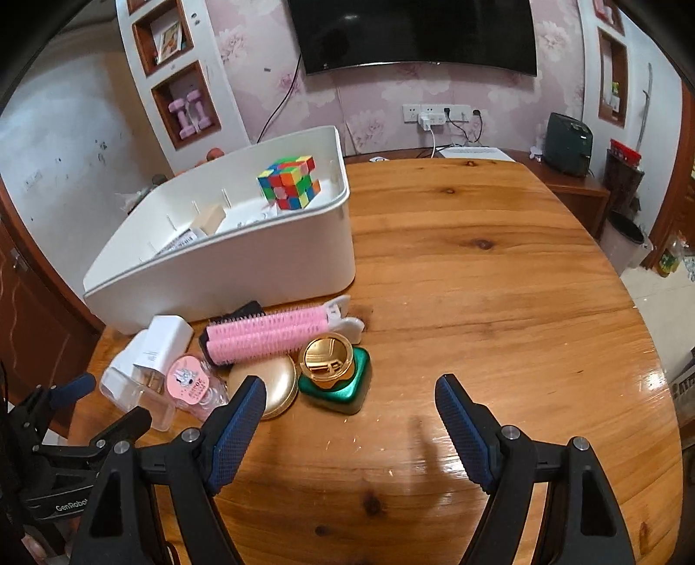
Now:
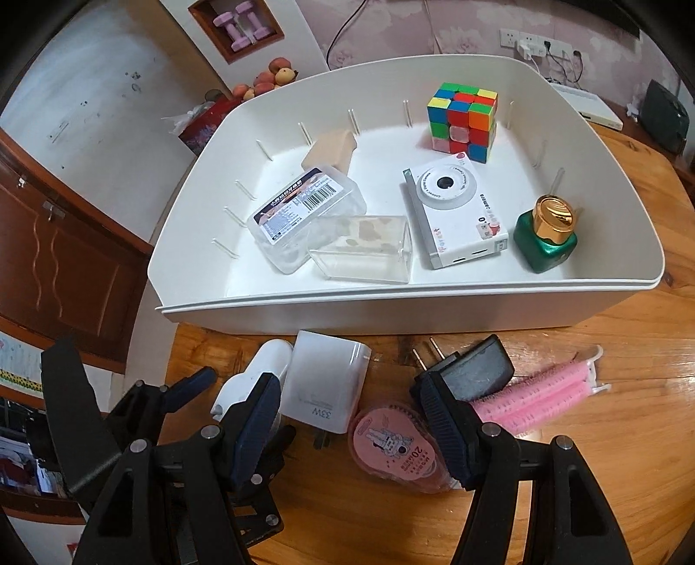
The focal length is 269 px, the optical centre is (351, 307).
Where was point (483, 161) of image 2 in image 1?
[300, 208]
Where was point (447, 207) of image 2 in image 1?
hidden
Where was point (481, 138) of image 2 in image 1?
[293, 191]
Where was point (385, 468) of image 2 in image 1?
[180, 396]
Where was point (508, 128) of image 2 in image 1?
[334, 182]
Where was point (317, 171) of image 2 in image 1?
[189, 230]
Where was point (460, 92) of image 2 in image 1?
[284, 162]
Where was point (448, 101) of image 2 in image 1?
[271, 170]
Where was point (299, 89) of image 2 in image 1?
[191, 176]
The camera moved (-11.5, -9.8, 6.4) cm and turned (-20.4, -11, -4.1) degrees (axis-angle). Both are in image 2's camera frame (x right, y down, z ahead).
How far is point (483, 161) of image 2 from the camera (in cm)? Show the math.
Same point in image 1: (300, 208)
Lens distortion: too large to triangulate
Depth by eye ≈ 19.6 cm
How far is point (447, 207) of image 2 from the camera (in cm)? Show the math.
Same point in image 1: hidden, so can't triangulate
Depth by eye ≈ 16.6 cm
